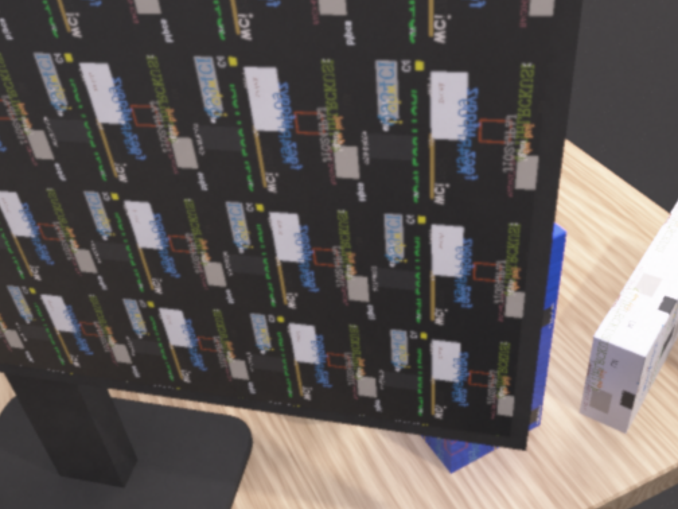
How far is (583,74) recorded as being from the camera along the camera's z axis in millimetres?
2641

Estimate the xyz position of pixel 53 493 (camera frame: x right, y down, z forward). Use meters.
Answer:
(-0.215, 0.179, 0.585)

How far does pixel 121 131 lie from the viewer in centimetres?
34.0

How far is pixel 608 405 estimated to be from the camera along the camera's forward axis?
593 millimetres

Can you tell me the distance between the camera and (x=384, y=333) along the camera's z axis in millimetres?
390

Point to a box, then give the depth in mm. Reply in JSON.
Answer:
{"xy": [651, 313], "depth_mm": 571}

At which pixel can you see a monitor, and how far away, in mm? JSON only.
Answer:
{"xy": [164, 159], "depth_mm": 346}

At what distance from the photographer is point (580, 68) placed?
2674 millimetres

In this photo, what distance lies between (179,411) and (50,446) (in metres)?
0.11

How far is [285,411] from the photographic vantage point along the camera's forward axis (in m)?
0.45

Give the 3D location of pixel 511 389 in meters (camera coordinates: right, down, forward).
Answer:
(0.085, 0.067, 0.397)

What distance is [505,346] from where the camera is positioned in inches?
14.86

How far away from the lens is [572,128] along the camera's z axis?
2415 millimetres

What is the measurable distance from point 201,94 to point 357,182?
0.07m
